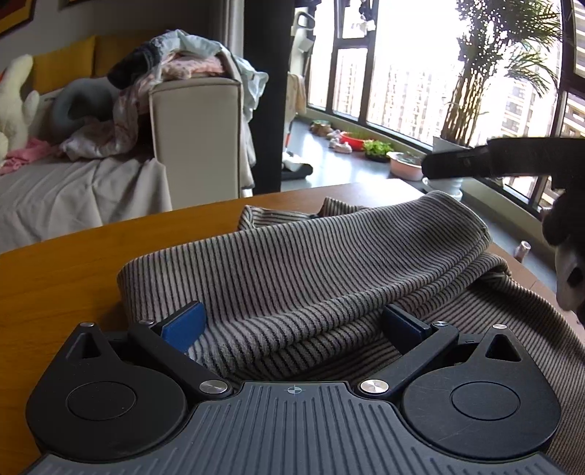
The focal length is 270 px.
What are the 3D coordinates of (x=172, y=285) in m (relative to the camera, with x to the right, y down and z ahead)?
(-0.066, 0.024, 0.139)

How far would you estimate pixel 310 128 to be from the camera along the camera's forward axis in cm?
308.3

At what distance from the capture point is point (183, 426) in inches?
1.86

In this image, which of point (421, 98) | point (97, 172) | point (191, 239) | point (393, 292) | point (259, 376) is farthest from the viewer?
point (421, 98)

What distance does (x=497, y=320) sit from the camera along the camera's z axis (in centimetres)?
15.3

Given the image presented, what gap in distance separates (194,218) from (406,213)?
203 mm

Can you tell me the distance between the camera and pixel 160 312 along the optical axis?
0.420 ft

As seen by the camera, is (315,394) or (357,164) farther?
(357,164)

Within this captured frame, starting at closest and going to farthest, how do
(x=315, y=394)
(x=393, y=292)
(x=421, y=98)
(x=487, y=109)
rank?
1. (x=315, y=394)
2. (x=393, y=292)
3. (x=487, y=109)
4. (x=421, y=98)

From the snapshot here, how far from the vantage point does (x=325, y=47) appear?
2.903 metres

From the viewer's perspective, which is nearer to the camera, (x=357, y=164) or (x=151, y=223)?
(x=151, y=223)

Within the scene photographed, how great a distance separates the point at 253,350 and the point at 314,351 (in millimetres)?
29

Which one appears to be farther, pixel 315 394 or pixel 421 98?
pixel 421 98

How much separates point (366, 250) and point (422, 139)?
8.044ft

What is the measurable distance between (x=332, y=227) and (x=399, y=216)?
0.209 ft

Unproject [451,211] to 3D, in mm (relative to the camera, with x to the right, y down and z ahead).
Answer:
(136, -26, 207)

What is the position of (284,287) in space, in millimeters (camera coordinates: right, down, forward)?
(-5, 25, 151)

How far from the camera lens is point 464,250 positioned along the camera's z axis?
6.95 inches

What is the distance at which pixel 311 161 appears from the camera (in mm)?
2098

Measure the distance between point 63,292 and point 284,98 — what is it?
4.239ft

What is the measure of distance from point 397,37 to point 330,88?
1.275 meters

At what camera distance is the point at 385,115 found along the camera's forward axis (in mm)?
2464

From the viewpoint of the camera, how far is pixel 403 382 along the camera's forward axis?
0.062 metres
